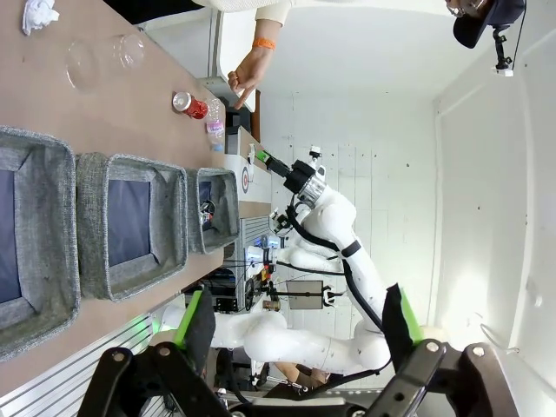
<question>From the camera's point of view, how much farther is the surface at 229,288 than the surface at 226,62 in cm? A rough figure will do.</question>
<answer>Roughly 109 centimeters</answer>
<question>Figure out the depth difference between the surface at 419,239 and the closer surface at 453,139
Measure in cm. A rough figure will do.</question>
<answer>Roughly 48 centimeters</answer>
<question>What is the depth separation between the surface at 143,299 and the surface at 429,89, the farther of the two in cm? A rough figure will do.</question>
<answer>Roughly 255 centimeters</answer>
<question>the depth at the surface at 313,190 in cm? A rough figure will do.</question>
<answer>Roughly 88 centimeters</answer>
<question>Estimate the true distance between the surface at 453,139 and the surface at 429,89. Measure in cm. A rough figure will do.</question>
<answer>Roughly 67 centimeters</answer>
